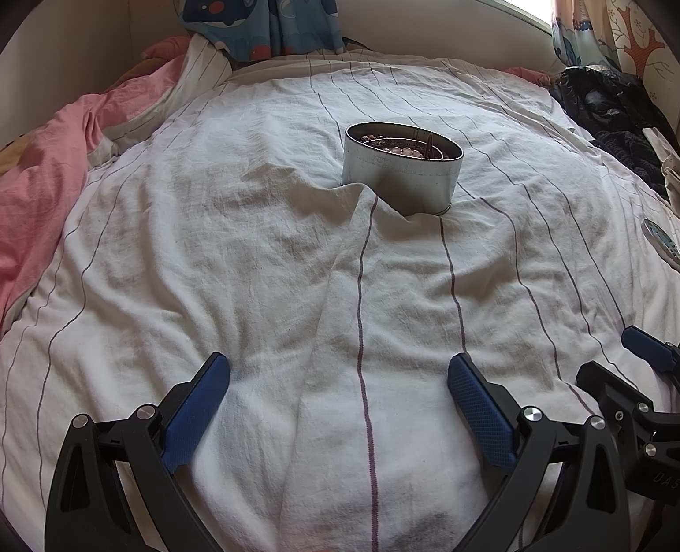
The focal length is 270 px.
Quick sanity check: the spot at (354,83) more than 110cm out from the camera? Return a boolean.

False

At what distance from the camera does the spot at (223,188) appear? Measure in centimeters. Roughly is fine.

18cm.

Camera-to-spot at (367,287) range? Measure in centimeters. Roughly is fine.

13cm.

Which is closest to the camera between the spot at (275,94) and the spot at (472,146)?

The spot at (472,146).

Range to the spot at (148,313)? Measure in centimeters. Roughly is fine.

12cm.

